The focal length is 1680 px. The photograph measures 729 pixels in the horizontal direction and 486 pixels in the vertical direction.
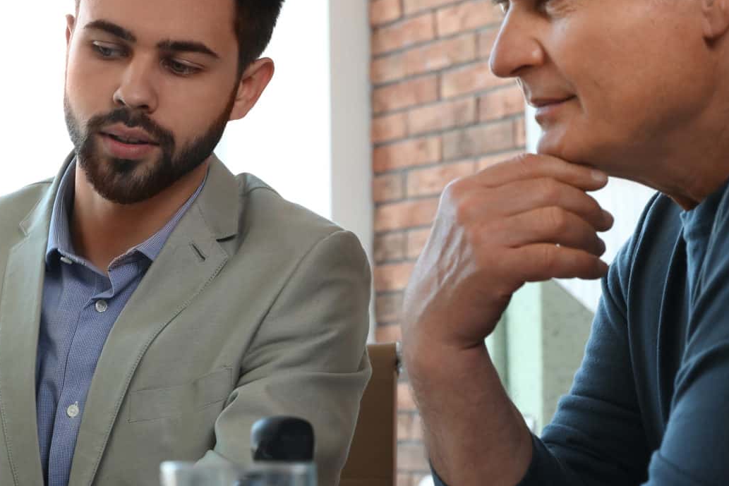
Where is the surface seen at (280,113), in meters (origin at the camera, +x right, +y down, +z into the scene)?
(-0.26, -0.40, 5.21)

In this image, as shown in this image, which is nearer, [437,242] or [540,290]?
[437,242]

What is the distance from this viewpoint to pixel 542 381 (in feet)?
14.3

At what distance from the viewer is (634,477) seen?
1739 millimetres

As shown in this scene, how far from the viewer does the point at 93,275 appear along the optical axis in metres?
2.00

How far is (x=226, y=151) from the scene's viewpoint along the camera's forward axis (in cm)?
524

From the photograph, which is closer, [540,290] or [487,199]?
[487,199]

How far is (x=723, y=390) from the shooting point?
1349 millimetres

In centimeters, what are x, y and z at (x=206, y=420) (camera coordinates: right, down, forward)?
(-18, 20, 186)

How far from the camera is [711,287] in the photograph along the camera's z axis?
1436 mm

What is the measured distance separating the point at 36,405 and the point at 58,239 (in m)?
0.22

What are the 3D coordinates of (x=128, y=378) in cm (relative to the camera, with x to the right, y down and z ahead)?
(-26, 15, 186)

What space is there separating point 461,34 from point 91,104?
279 cm

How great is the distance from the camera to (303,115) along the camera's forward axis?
16.9 ft

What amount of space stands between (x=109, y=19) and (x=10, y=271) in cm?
32

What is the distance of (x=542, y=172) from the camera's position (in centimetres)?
159

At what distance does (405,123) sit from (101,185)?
296 centimetres

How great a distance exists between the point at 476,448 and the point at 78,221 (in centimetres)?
74

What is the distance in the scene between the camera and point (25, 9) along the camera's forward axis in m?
4.89

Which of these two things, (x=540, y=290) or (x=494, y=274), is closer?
(x=494, y=274)

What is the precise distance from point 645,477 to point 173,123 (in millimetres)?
689
